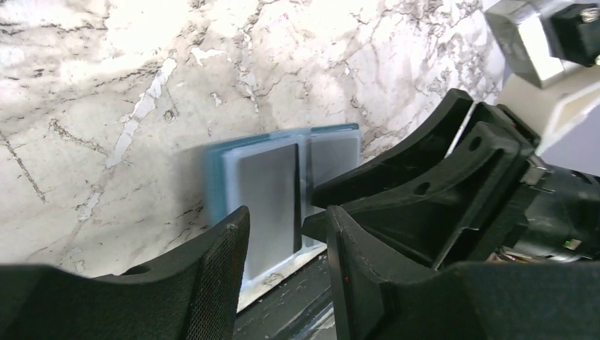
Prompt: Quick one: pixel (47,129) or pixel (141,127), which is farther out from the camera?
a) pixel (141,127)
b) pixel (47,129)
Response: a

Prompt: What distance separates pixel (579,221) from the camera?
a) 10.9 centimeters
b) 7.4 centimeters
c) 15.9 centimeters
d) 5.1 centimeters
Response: c

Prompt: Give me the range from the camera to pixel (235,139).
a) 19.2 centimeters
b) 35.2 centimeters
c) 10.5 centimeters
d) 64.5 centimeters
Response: a

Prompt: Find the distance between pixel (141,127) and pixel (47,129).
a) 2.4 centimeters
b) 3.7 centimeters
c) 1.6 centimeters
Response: b

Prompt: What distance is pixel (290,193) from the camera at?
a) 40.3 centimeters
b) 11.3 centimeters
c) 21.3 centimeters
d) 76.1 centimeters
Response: c

